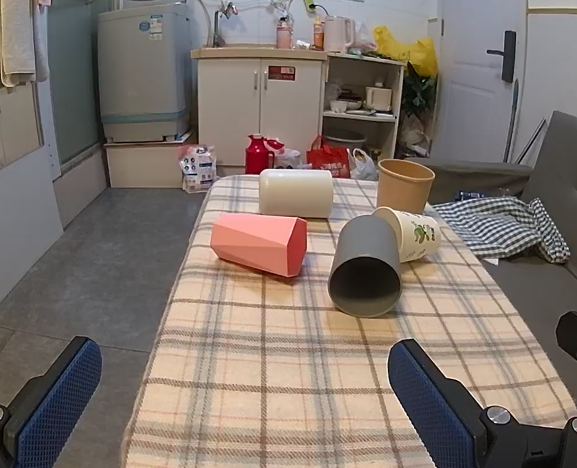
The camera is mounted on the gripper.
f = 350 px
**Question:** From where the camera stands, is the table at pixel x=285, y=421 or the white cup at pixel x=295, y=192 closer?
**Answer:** table

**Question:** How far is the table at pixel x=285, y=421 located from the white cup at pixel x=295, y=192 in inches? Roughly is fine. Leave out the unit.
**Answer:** 13

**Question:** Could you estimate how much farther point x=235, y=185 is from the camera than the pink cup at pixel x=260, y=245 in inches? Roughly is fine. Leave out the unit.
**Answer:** 10

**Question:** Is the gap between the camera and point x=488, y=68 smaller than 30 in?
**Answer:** no

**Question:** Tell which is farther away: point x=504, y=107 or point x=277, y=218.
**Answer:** point x=504, y=107

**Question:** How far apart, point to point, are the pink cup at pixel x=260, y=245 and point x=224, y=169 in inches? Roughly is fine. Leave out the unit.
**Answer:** 69

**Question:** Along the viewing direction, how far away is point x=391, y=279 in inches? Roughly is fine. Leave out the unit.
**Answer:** 14

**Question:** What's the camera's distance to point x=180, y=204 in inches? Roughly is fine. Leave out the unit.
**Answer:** 69

